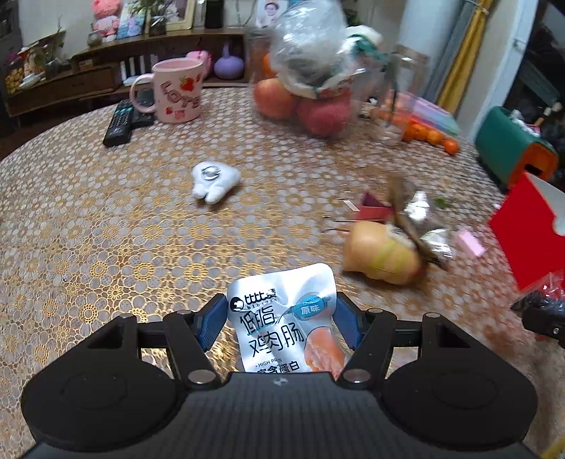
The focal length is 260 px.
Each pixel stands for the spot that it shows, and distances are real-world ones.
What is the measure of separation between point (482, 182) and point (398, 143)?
7.87 inches

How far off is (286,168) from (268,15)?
163.0 cm

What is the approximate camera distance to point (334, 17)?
30.7 centimetres

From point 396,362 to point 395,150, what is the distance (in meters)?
0.350

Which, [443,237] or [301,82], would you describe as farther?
[301,82]

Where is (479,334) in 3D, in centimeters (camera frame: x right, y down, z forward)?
(20.8, 10.4, 20.2)

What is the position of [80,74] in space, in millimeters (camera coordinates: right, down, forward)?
(-1275, -1026, 1087)

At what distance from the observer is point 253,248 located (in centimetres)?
24.1

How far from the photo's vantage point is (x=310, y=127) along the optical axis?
0.370m

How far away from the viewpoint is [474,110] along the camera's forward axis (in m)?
1.171

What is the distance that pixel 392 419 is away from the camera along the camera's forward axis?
0.141 ft

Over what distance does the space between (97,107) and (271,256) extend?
6.138 ft

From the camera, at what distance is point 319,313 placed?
0.136m

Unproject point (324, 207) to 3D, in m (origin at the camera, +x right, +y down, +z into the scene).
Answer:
(0.050, -0.030, 0.288)

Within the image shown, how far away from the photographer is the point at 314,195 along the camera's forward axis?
0.298 m

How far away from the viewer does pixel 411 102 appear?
1.155 feet

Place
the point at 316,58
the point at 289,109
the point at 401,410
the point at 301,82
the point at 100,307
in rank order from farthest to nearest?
the point at 289,109
the point at 301,82
the point at 316,58
the point at 100,307
the point at 401,410

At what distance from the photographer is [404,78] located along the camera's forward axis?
31.6 centimetres

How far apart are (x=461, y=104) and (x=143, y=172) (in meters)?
1.760

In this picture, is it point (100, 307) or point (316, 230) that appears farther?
point (316, 230)

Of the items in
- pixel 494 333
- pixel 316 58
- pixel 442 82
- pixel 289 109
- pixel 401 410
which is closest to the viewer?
pixel 401 410

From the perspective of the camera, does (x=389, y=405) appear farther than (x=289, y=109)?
No

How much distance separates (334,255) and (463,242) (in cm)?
18.5
